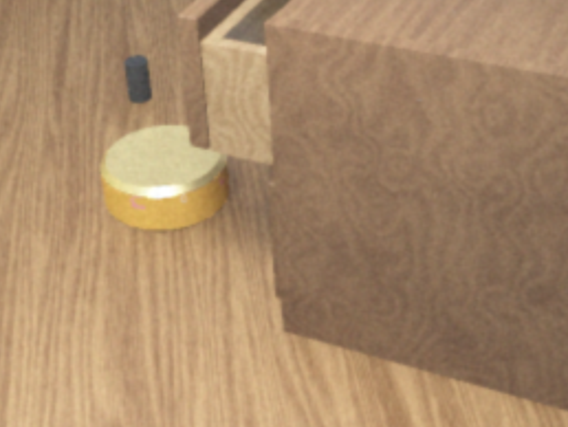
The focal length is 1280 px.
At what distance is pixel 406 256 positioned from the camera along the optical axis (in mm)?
678

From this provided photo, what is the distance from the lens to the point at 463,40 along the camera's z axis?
0.612 meters

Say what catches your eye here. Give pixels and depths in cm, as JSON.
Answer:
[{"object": "can", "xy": [164, 179], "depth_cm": 82.8}]

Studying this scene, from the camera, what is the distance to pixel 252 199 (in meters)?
0.867

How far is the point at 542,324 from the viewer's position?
0.663 m

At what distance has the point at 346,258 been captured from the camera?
2.289 ft

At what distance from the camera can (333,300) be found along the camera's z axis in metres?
0.720

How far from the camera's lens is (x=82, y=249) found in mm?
829

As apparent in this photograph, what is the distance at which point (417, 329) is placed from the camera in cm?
70.3
